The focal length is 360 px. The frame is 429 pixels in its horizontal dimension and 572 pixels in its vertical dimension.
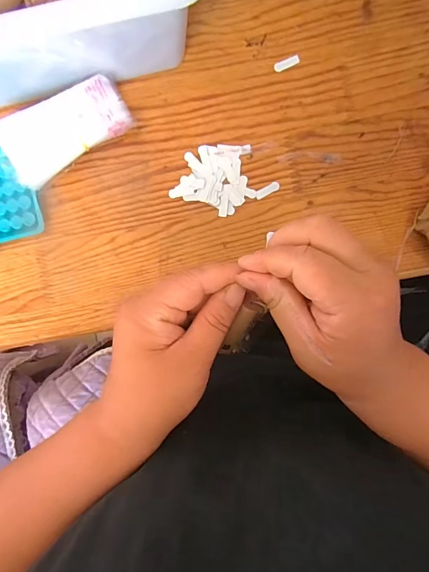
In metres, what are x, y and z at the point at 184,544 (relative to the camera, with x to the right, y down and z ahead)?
(-0.015, 0.129, 0.180)

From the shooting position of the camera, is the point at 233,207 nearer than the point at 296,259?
No

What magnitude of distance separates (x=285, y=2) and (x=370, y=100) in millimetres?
113

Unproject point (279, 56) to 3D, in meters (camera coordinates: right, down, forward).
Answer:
(0.057, -0.202, 0.318)

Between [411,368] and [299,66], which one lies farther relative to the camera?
[299,66]

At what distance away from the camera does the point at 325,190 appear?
321mm

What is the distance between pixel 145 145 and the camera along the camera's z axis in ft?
1.06

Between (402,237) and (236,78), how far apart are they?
7.93 inches

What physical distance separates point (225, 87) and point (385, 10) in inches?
5.93

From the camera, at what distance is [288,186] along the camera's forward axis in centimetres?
32.2

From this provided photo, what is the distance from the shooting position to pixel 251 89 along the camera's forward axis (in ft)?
1.04

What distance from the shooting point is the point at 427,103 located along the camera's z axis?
1.037 ft

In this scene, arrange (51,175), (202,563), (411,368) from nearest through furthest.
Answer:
(202,563), (411,368), (51,175)

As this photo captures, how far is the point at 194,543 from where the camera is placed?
0.18 metres

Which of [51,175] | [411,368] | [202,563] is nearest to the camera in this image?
[202,563]

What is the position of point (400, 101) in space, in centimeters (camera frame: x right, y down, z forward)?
(16.1, -16.0, 31.6)

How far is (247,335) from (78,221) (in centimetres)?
18.5

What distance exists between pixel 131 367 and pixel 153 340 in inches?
0.82

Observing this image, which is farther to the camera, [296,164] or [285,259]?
[296,164]

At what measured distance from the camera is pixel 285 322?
0.21m

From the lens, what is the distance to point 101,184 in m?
0.33

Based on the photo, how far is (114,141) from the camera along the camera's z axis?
12.62 inches

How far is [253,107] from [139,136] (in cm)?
10.5
